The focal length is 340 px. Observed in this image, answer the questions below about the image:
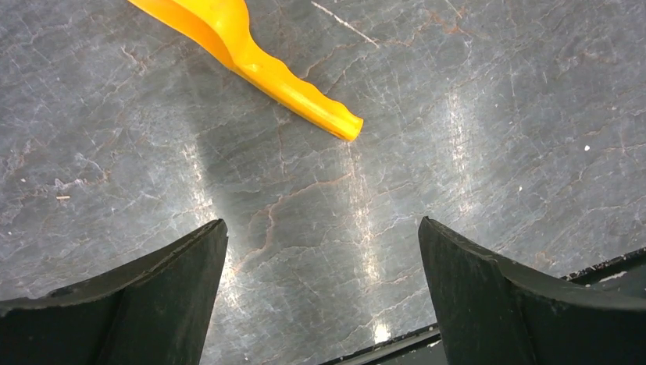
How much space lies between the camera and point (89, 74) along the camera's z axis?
0.820 ft

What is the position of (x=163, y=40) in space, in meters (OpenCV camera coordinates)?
(-0.122, -0.109, 0.258)

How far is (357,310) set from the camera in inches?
13.29

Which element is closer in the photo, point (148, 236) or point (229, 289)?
point (148, 236)

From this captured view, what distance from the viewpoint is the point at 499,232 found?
366 millimetres

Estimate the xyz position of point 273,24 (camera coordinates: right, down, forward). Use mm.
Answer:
(-40, -129, 276)

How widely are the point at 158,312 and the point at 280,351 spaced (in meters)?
0.266

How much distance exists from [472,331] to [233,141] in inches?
9.21

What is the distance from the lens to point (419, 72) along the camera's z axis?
31.4 cm

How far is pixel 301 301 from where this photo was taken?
0.321 meters

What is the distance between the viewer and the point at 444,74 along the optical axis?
12.59 inches

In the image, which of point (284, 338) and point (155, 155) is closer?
point (155, 155)

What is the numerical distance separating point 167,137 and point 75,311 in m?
0.231

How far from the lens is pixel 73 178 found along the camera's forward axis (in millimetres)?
258

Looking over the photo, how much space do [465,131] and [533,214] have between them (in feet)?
0.442

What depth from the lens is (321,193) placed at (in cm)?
30.9

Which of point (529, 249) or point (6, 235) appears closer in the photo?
point (6, 235)

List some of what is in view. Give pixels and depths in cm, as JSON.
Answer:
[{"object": "scoop", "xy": [248, 55], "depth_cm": 23.8}]
